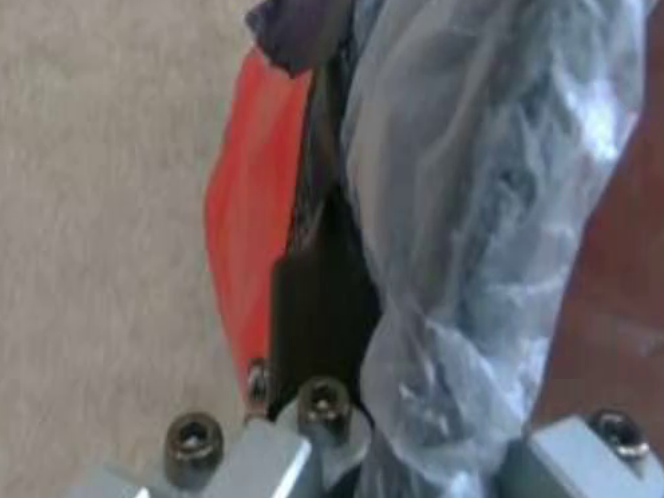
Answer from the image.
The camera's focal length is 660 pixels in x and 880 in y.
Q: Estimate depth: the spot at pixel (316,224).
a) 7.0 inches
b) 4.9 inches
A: b) 4.9 inches
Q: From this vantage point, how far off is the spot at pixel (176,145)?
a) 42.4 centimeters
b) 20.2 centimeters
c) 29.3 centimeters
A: a) 42.4 centimeters
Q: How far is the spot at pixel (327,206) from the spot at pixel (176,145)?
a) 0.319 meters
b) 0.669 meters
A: a) 0.319 meters
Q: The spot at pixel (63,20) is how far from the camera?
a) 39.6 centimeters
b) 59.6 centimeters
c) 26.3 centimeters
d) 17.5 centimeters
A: a) 39.6 centimeters
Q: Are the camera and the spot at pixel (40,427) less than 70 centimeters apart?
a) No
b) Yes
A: b) Yes
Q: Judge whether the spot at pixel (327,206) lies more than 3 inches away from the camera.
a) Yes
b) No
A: a) Yes
